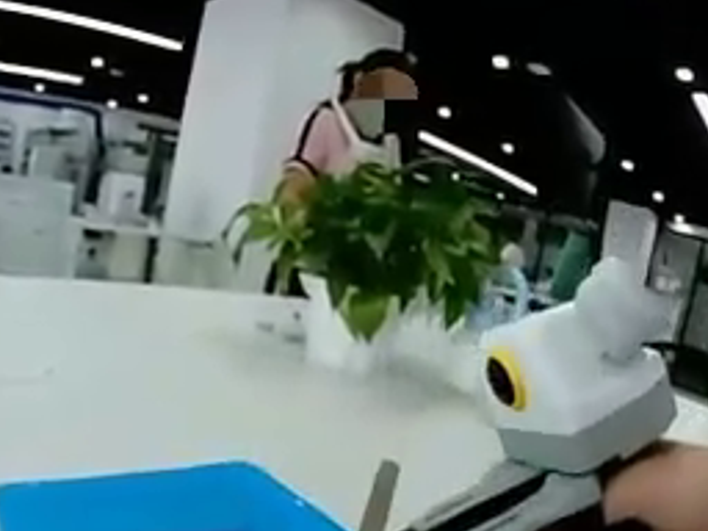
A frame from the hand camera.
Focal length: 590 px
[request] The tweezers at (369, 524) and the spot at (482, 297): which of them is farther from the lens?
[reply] The spot at (482, 297)
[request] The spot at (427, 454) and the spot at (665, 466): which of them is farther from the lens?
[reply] The spot at (427, 454)
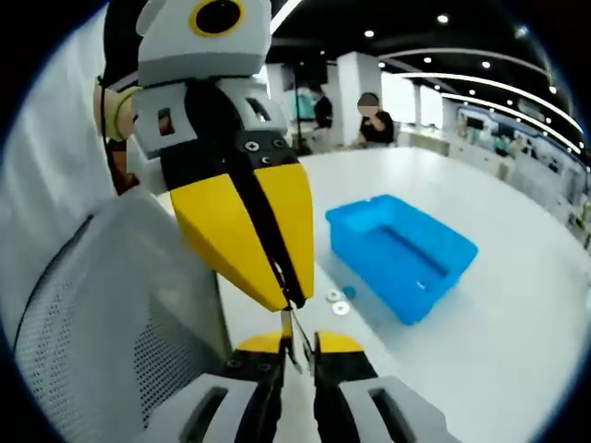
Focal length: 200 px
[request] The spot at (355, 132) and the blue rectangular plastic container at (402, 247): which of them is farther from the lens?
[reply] The spot at (355, 132)
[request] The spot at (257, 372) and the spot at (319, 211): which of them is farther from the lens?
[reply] The spot at (319, 211)
